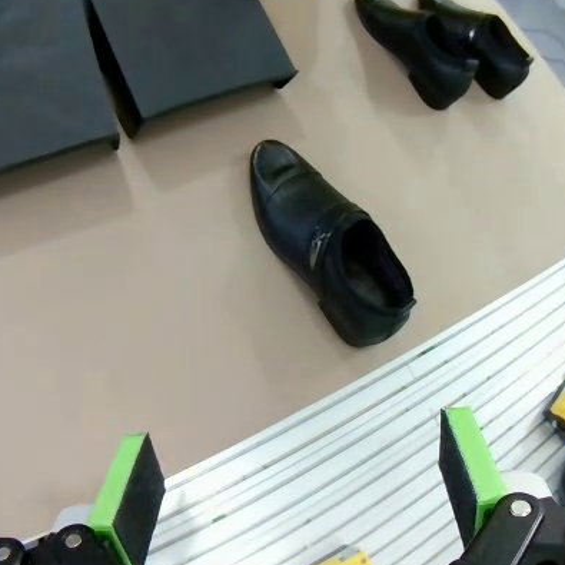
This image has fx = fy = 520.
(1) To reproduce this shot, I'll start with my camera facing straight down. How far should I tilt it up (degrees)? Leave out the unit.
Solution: 27
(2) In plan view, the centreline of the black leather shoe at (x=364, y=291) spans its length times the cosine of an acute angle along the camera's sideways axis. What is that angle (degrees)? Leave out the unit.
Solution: 55
